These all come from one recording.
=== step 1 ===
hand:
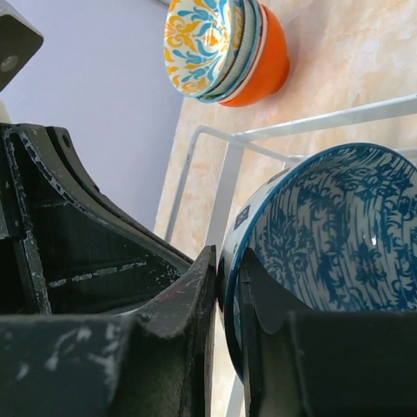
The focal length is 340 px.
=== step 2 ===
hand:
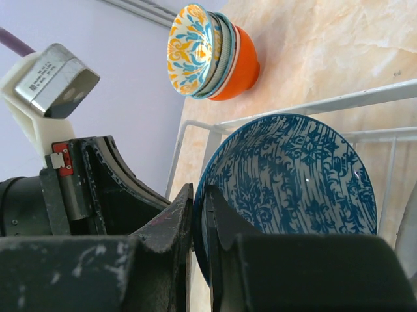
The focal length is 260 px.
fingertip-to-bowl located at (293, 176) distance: 7.2 centimeters
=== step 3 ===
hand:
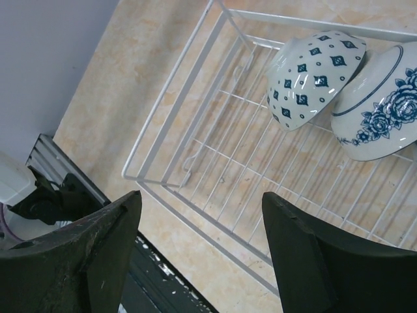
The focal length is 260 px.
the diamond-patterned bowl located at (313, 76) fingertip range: 15.7 centimeters
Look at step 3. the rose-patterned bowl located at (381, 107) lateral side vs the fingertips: right
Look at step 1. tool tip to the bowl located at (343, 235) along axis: 2.6 centimeters
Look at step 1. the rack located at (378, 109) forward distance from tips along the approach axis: 4.6 centimeters
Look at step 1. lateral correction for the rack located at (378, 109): 6.4 centimeters to the right
